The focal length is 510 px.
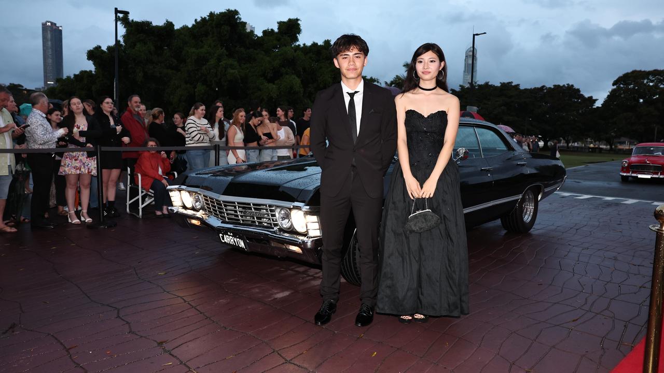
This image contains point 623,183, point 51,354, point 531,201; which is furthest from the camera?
point 623,183

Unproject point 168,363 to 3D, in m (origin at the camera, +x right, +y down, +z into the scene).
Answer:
(-0.98, 1.06, 3.04)

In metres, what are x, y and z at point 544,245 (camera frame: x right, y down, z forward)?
(2.63, 0.73, 6.29)

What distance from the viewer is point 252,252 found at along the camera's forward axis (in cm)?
434

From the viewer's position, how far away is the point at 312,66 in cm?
3089

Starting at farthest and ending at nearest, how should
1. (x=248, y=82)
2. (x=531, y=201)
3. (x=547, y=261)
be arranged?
1. (x=248, y=82)
2. (x=531, y=201)
3. (x=547, y=261)

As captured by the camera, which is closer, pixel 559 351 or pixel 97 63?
pixel 559 351

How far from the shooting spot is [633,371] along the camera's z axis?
298cm

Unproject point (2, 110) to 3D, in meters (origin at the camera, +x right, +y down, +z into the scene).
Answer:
(-4.23, -0.98, 6.52)

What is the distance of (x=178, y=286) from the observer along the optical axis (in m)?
4.48

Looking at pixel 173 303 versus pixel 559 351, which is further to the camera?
pixel 173 303

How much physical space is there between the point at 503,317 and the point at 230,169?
285cm

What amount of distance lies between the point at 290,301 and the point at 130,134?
5.19 meters

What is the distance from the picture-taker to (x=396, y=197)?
11.7ft

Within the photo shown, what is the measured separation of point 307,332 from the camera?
3.52 meters

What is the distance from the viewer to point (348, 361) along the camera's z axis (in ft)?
10.1

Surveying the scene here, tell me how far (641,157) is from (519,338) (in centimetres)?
1698

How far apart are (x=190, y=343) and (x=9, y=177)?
4605 mm

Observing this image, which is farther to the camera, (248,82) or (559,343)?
(248,82)

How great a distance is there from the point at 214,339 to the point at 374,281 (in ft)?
3.89

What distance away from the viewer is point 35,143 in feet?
22.3

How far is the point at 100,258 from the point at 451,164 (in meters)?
3.86

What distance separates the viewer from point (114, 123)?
24.6 ft
